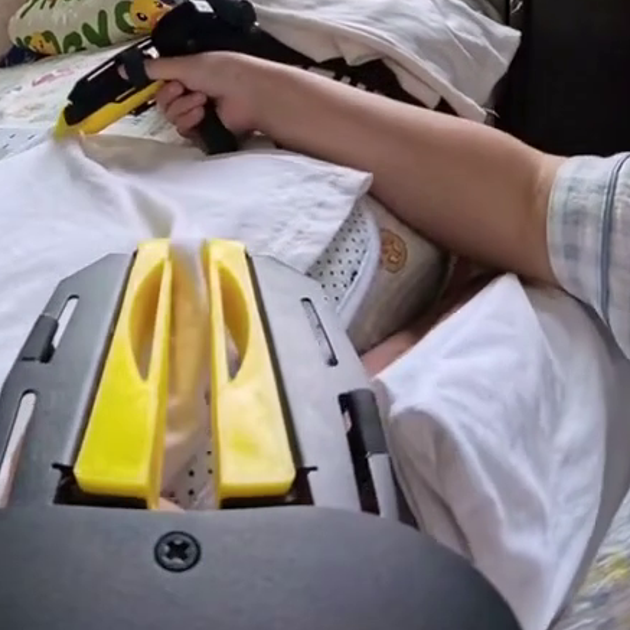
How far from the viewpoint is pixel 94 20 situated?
143.7 centimetres

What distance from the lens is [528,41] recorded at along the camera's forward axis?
3.599 ft

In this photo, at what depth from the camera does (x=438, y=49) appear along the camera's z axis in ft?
1.765

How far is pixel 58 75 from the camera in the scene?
3.696ft

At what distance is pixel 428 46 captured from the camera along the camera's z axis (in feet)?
1.749

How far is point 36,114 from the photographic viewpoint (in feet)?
2.526
